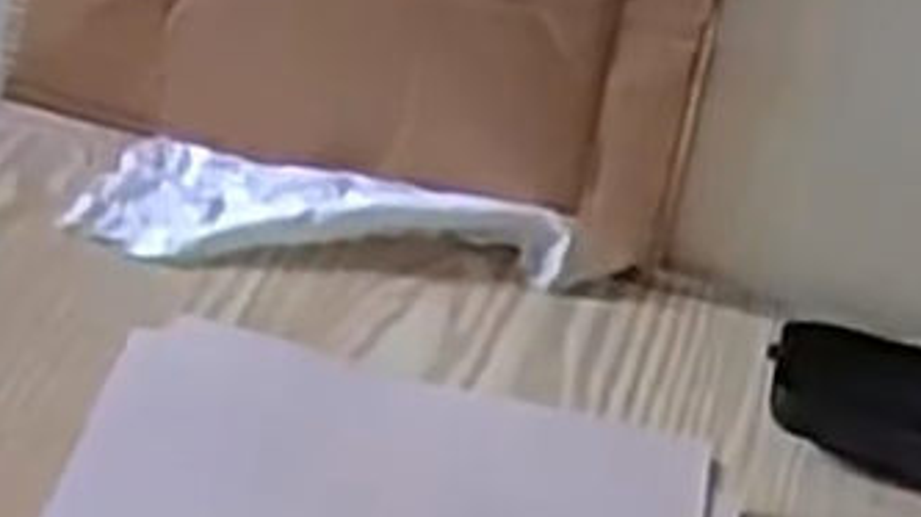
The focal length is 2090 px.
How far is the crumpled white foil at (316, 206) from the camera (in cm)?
78.9
